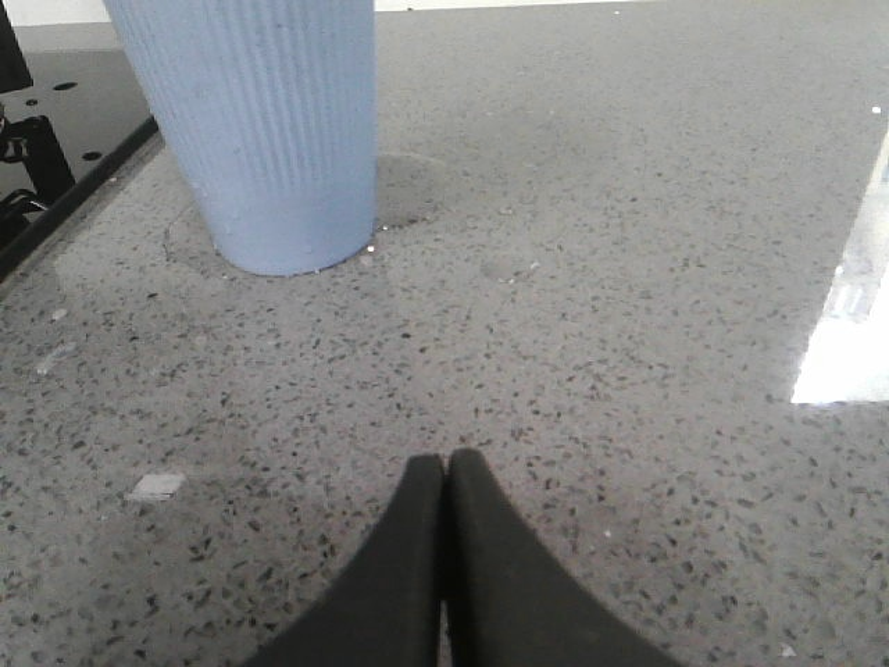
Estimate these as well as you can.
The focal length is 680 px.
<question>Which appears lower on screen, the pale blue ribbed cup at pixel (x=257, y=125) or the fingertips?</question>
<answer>In the camera image, the fingertips appear lower than the pale blue ribbed cup at pixel (x=257, y=125).</answer>
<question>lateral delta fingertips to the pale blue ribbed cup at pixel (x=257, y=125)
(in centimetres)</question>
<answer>5.2 cm to the left, more or less.</answer>
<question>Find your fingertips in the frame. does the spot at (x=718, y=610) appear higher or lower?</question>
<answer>In the frame, the spot at (x=718, y=610) appears lower than the fingertips.</answer>
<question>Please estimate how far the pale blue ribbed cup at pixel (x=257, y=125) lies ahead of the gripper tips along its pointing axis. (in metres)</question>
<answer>Approximately 0.098 m.</answer>
